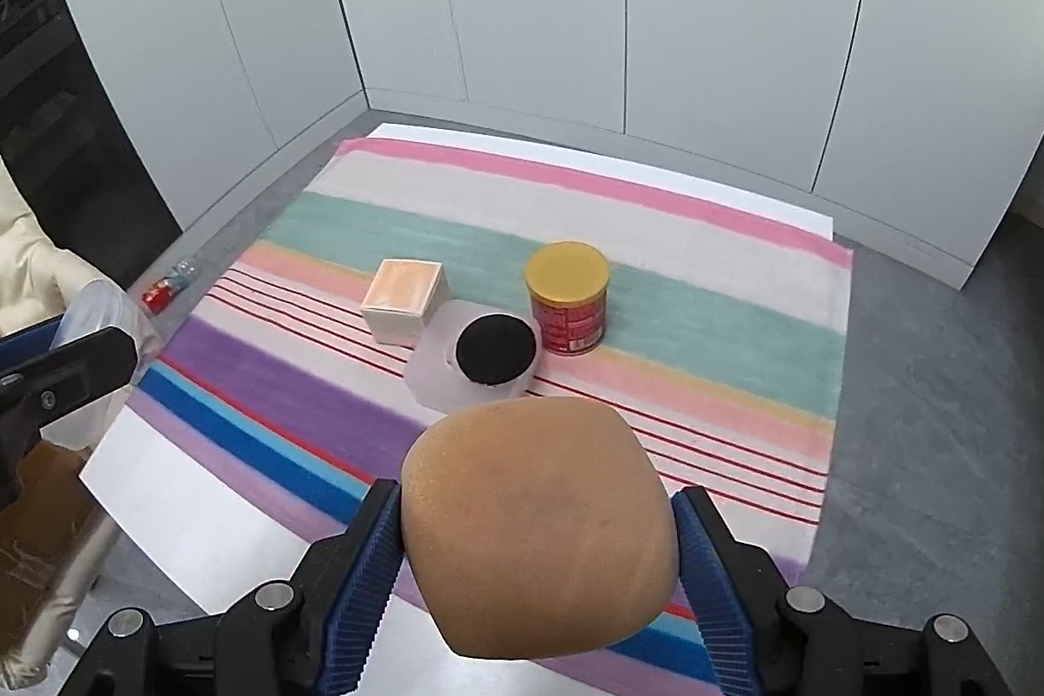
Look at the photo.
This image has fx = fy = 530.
> Seen from the wrist camera, is moving the tan rounded sponge toward the striped cloth seen at [721, 358] a move to the right or to the left?
right
> Considering only the image's vertical axis, to reach the tan rounded sponge, which way does the striped cloth seen at [721, 358] need to move?
down
> Depth check: is the tan rounded sponge closer to or farther from the camera than the yellow lid is? Answer closer or farther.
closer
> Versus the tan rounded sponge, is the striped cloth seen at [721, 358] closer or farther in camera depth?
farther
> Quick one: the yellow lid narrower than 3 cm? Reply YES or NO.
NO
> In the image, going from the tan rounded sponge to the yellow lid, is the direction up or down?
up
